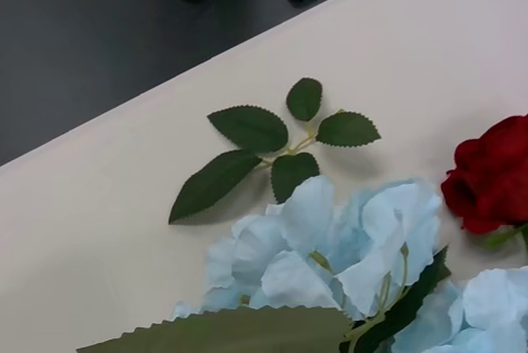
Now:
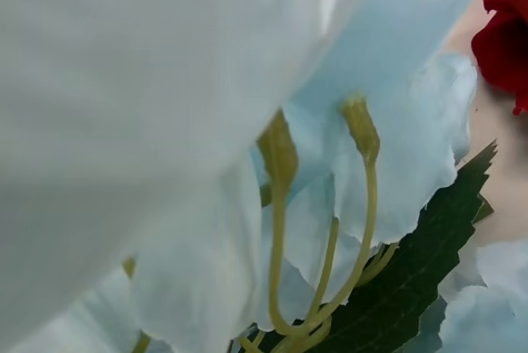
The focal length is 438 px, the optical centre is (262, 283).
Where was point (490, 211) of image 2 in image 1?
[451, 275]
